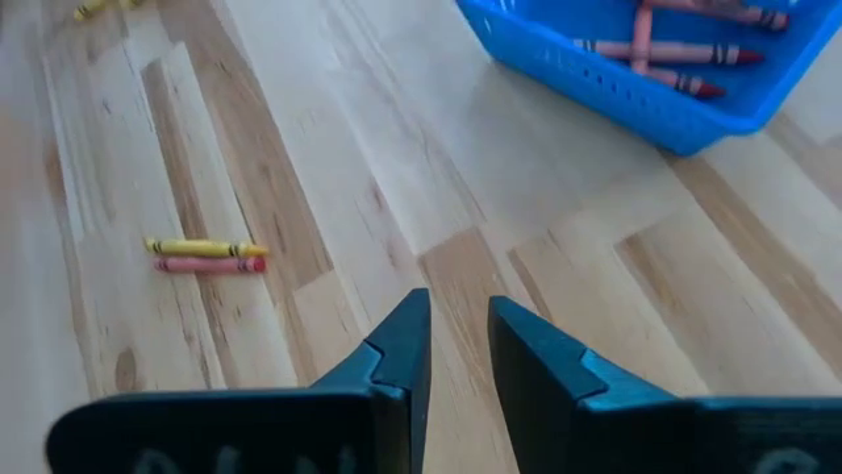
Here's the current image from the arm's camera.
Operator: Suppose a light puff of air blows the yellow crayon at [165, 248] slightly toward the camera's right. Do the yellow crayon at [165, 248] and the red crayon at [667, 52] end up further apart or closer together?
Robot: Closer together.
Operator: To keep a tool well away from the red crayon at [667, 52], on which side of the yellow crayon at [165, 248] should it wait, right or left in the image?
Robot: Left.
